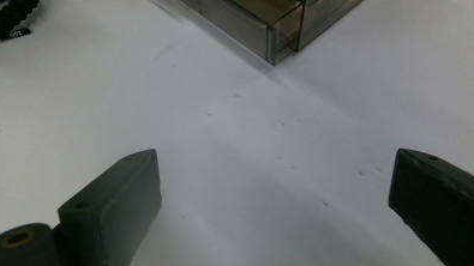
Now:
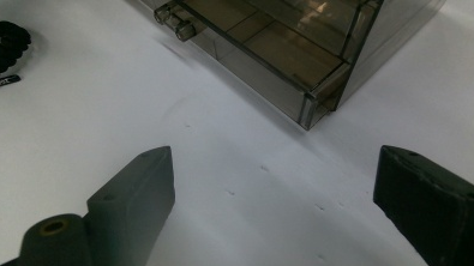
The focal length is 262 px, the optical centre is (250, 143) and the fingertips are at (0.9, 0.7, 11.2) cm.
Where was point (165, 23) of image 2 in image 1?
out of view
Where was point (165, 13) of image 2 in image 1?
out of view
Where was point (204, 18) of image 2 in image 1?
out of view
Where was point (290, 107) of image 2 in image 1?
[258, 45]
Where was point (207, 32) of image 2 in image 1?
out of view
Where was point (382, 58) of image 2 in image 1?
[338, 6]
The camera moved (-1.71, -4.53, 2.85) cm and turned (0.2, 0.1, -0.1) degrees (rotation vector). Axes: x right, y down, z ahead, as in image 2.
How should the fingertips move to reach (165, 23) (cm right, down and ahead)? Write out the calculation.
Same point in image 1: out of view, so can't triangulate
Estimated depth ≈ 17.7 cm
Right of the camera = (x − centre x) × depth ÷ focal length = (165 − 250) × 17.7 ÷ 262 = -5.7 cm
Down from the camera = (y − centre y) × depth ÷ focal length = (23 − 143) × 17.7 ÷ 262 = -8.1 cm
Offset = (right, down, depth) − fingertips = (-5.7, -8.1, 17.7) − (0.9, 0.7, 11.2) = (-6.6, -8.8, 6.5) cm
Between the fingers? no
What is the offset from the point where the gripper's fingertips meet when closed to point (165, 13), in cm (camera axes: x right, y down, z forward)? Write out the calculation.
Same point in image 1: out of view, so can't triangulate
Estimated depth ≈ 17.5 cm
Right of the camera ≈ -5.8 cm
Down from the camera ≈ -8.8 cm
Offset = (right, down, depth) − fingertips = (-5.8, -8.8, 17.5) − (0.9, 0.7, 11.2) = (-6.7, -9.5, 6.3) cm
Between the fingers? no
